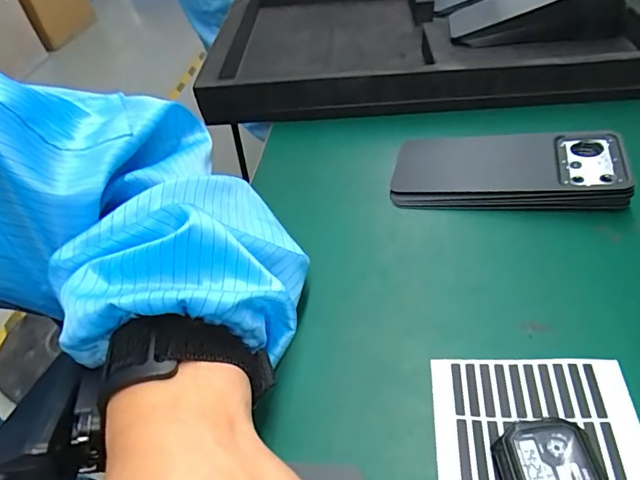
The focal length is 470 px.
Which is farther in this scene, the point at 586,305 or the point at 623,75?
the point at 623,75

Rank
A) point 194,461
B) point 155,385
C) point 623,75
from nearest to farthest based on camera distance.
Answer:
point 194,461, point 155,385, point 623,75

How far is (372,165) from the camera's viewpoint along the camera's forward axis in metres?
0.377

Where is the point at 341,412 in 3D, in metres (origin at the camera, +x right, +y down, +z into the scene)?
(0.011, 0.086, 0.226)

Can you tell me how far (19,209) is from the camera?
25.6 centimetres

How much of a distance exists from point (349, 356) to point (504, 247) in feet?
0.412

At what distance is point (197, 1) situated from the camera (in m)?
0.944

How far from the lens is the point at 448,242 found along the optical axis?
303mm

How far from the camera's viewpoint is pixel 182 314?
21.3cm

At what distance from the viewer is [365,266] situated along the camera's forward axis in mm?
298

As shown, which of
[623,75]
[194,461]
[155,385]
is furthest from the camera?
[623,75]

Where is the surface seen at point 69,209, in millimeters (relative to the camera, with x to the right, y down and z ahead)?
(-118, -13, 241)

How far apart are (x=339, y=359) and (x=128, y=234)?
0.120m

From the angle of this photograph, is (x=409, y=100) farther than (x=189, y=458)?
Yes

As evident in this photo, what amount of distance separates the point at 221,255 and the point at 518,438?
15.7 cm

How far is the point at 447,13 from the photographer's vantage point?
56.2 cm

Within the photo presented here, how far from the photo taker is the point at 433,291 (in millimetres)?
273

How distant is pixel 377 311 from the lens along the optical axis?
10.56 inches

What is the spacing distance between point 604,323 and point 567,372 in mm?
40

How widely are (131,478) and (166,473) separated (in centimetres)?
1.3

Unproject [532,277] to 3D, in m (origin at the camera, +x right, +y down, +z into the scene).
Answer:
(0.128, 0.023, 0.271)

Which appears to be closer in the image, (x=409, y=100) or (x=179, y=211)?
(x=179, y=211)

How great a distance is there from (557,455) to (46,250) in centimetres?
27.0
